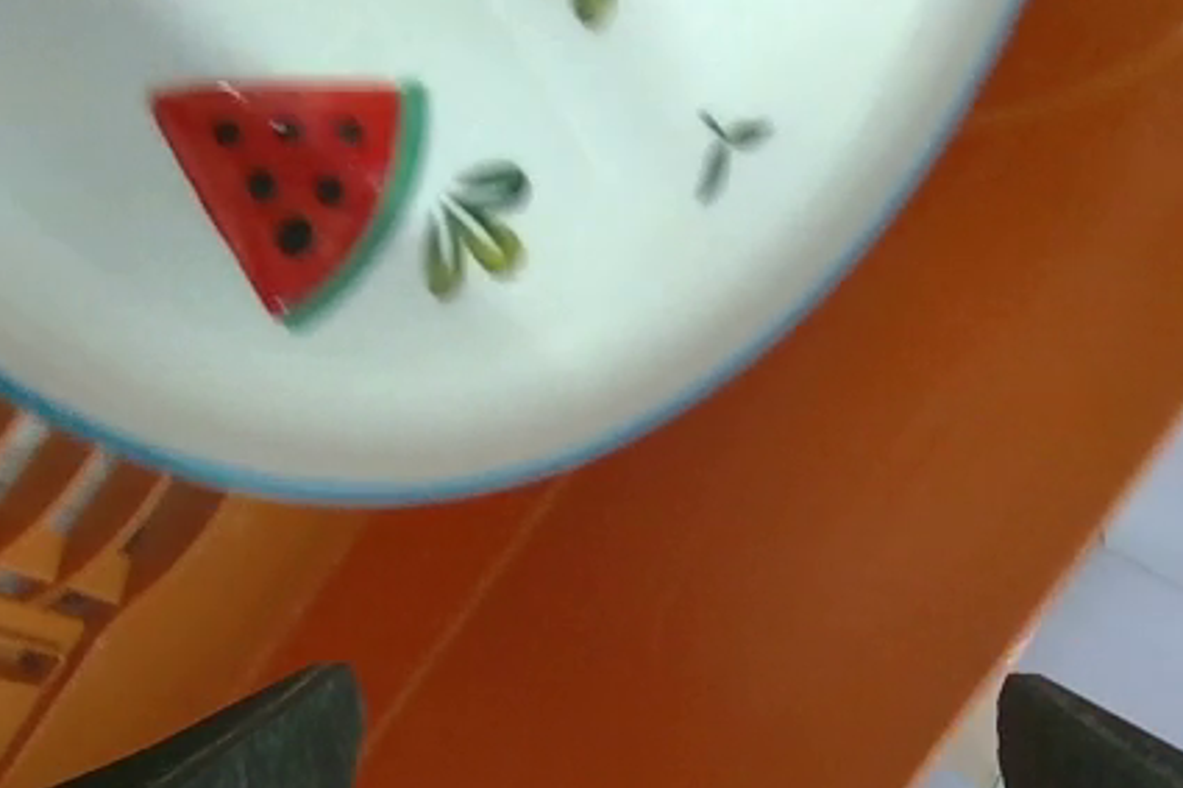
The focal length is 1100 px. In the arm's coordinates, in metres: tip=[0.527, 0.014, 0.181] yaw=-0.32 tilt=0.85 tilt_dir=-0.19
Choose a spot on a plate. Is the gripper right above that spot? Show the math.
Plate: pixel (332, 187)
Spot straight below the gripper: (432, 517)
Gap right in the picture ≈ 0.002 m
Gap up in the picture ≈ 0.050 m
Picture right, in the arm's axes = (cos(yaw), sin(yaw)) = (cos(-0.32), sin(-0.32)) = (0.949, -0.315)
Picture up, in the arm's axes = (-sin(yaw), cos(yaw)) = (0.315, 0.949)
Move = gap right × picture right + gap up × picture up = 0.002 × (0.949, -0.315) + 0.050 × (0.315, 0.949) = (0.018, 0.047) m
Target = tip + move = (0.527, 0.014) + (0.018, 0.047) = (0.545, 0.061) m
Distance to move = √(0.018² + 0.047²) = 0.050 m
Lined up (within 0.02 m)? 0.050 ≥ 0.02, so no
